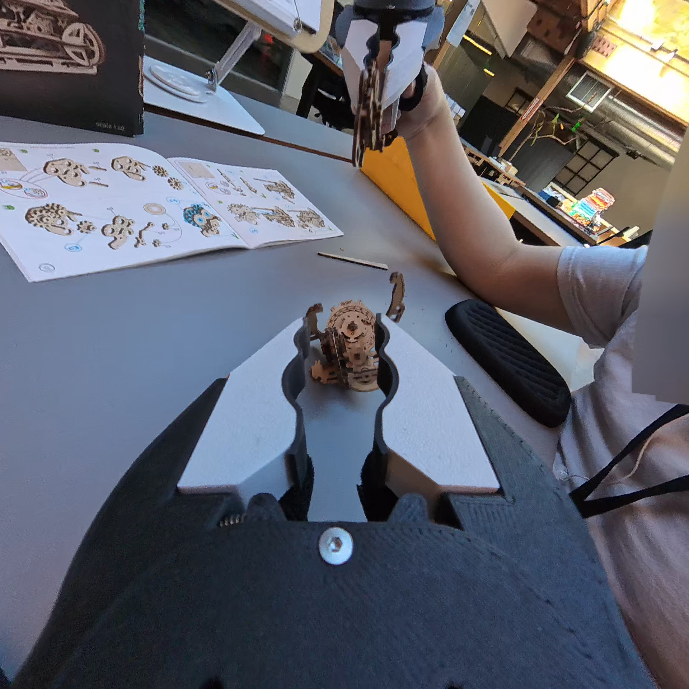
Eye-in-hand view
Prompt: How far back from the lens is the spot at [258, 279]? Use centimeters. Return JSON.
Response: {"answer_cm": 25.2}

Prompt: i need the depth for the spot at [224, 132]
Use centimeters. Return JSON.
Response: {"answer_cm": 40.8}

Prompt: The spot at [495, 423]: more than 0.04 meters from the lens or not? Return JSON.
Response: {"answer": true}

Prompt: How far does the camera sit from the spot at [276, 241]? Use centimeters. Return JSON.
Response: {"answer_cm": 29.8}

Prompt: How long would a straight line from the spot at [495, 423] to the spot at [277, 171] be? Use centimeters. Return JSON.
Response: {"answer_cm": 44.8}

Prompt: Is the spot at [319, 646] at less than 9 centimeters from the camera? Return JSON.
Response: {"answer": true}

